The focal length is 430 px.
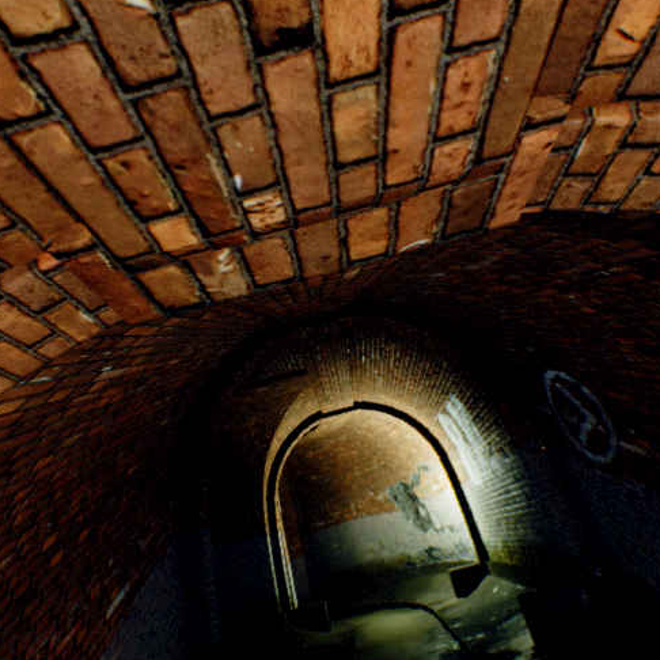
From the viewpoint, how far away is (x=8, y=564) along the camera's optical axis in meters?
2.28

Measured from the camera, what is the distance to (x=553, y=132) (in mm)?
938

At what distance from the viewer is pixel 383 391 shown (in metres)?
10.0

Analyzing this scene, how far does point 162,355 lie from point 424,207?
7.60 ft

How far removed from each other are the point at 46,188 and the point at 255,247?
420 millimetres

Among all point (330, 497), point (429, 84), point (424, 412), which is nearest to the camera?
point (429, 84)

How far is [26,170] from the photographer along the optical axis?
0.75 metres

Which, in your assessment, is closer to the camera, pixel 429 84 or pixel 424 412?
pixel 429 84

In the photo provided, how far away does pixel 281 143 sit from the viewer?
2.38 ft

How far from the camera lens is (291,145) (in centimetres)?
73

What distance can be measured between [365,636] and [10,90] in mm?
10133

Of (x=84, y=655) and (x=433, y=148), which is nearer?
(x=433, y=148)

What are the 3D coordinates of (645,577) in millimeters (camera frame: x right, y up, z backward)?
(2882, -2277, -4034)

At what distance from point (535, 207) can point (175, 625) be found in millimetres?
5225

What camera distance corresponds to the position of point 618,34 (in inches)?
31.9

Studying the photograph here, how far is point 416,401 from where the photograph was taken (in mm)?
9571

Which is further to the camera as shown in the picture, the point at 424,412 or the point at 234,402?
the point at 424,412

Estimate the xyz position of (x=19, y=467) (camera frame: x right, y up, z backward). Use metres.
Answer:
(-1.54, -0.69, -2.05)

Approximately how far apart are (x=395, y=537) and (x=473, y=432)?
6.83 metres

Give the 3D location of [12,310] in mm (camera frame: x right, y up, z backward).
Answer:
(-690, 42, -912)

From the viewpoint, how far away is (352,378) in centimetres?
945

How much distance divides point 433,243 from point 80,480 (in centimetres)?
294

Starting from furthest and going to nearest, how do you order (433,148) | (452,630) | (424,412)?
(424,412)
(452,630)
(433,148)
